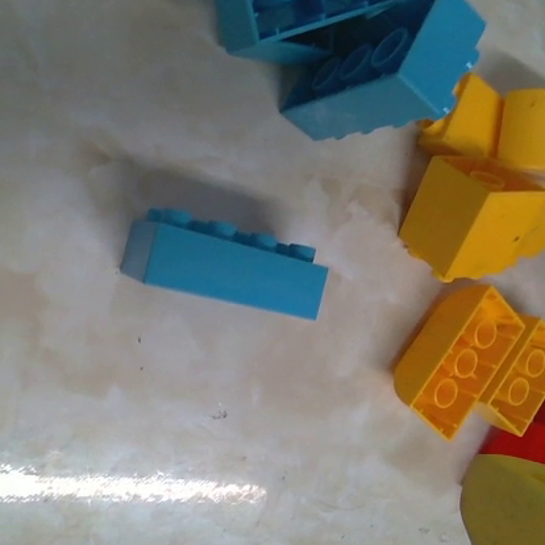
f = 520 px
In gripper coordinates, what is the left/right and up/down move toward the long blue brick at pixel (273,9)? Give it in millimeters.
You'd move 19 millimeters to the right and 79 millimeters up.
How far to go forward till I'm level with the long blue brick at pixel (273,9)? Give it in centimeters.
Close to 10.0 centimeters.
